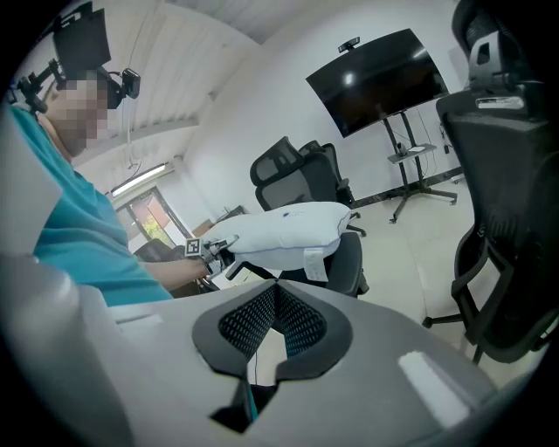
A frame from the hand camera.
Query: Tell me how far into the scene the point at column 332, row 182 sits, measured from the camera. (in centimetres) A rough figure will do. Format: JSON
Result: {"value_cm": 59}
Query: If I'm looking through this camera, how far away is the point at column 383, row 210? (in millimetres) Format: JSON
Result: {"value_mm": 1402}
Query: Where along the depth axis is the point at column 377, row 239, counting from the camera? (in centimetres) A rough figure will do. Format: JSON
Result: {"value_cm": 113}
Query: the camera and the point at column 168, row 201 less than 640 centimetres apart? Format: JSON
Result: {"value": true}
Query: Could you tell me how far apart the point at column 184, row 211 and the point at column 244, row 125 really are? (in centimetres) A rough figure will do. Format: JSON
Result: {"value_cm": 273}
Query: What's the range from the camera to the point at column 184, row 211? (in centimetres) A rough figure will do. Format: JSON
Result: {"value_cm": 312}
